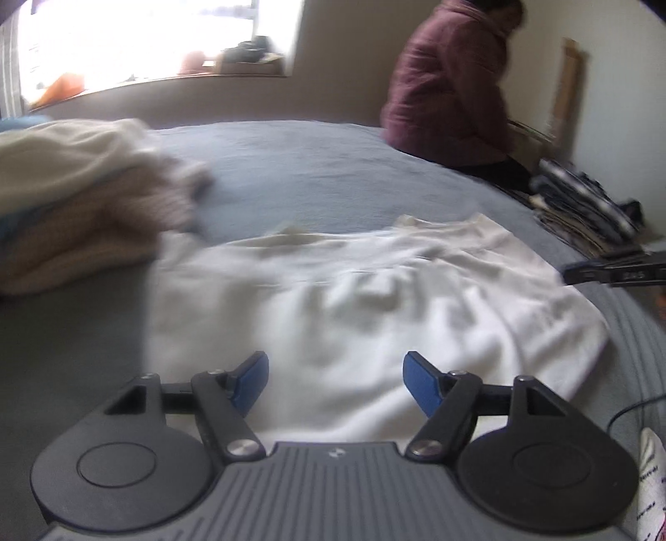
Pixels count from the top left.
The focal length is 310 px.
**Need depth of pixel (316, 32) from the camera. [m]**
1.234m

**Along the viewing direction, how far away is pixel (474, 255)? [m]**
0.379m

**Checking: how far is pixel (318, 329) from pixel (185, 306)? [m]**
0.103m

**Depth-wise, pixel (286, 93) or pixel (288, 340): which comes first?**
Pixel (288, 340)

**For this image, determine the depth of pixel (185, 306). [m]**
0.204m

**How far away does pixel (318, 329) sit from the point where this was shot? [m]**
0.241m

**what is distance of pixel (296, 353) to the camera
[m]**
0.218m

**what is distance between pixel (316, 32) and pixel (296, 353)
[m]**
1.703m

